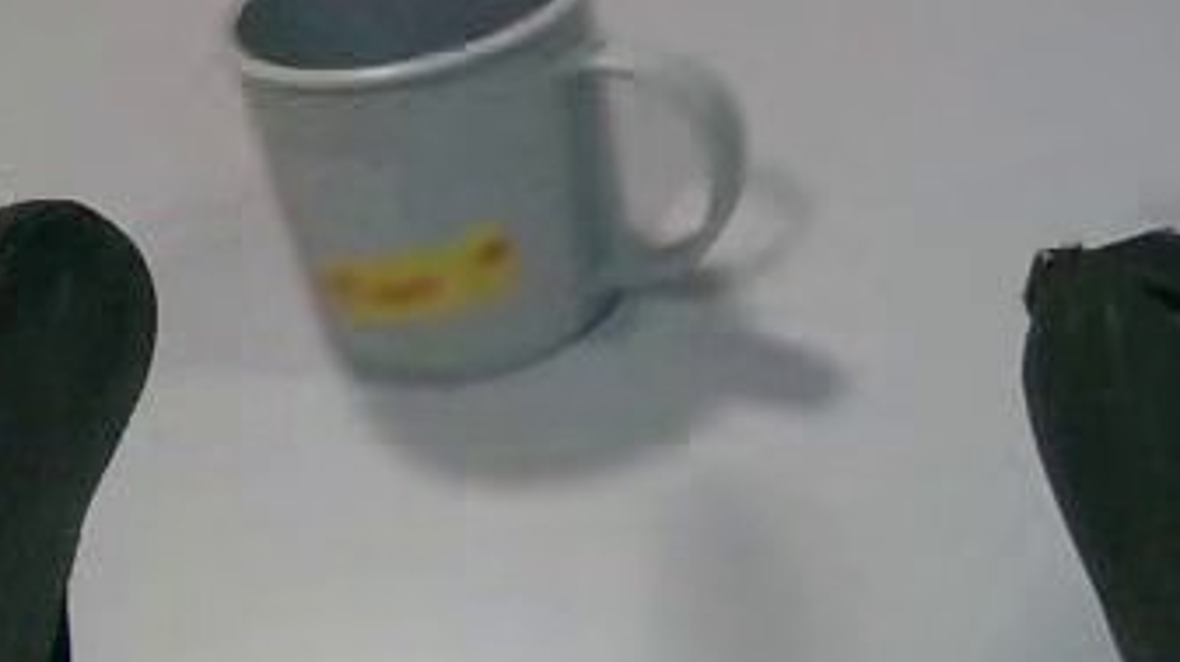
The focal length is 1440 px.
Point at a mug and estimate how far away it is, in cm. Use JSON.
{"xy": [435, 134], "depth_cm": 28.5}
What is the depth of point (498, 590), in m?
0.270
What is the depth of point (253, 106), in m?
0.298
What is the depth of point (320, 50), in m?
0.342
